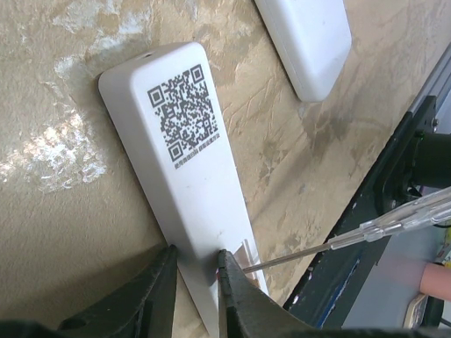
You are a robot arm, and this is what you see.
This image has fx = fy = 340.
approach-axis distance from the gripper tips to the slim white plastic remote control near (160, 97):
0.6 in.
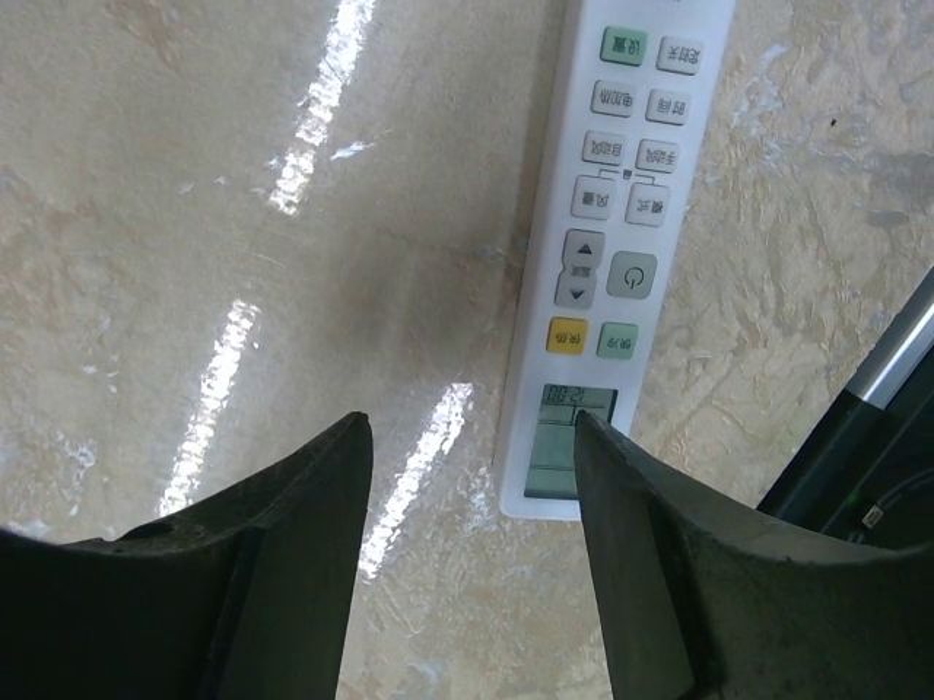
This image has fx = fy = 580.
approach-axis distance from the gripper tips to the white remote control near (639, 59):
2.2 in.
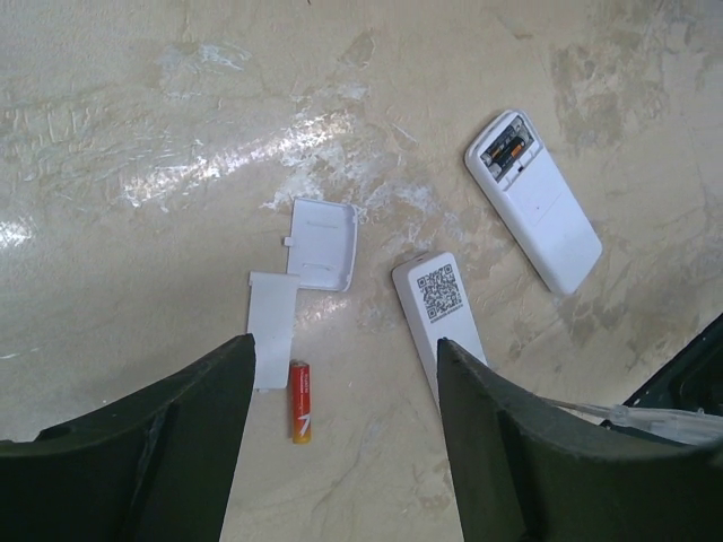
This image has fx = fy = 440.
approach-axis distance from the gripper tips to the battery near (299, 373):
1.5 in.
